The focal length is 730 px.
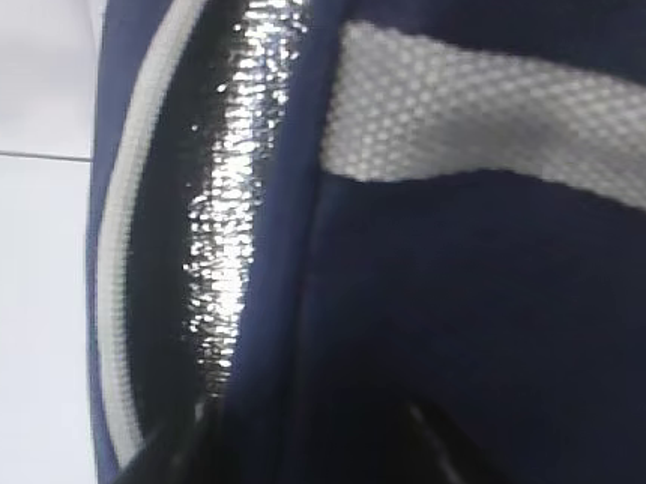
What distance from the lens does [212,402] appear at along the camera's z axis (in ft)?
0.355

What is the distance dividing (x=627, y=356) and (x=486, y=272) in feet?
0.083

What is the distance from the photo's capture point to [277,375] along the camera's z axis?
0.343ft

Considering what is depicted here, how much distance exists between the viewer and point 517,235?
114mm

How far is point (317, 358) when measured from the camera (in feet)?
0.358

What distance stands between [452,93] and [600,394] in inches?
2.05

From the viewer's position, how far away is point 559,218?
115mm

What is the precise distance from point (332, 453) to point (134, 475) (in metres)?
0.033

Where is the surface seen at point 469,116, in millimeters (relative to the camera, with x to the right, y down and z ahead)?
(20, -17, 105)

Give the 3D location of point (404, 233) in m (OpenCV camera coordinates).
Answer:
(0.012, -0.001, 0.111)

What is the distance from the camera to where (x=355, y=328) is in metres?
0.111

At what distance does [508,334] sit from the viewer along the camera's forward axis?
115 millimetres

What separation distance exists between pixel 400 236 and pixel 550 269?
2.4 centimetres

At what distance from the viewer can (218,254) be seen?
11.0 centimetres

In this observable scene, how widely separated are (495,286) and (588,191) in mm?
20

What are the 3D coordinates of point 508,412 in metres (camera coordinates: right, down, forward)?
(0.029, 0.027, 0.117)

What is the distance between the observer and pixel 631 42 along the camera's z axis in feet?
0.351
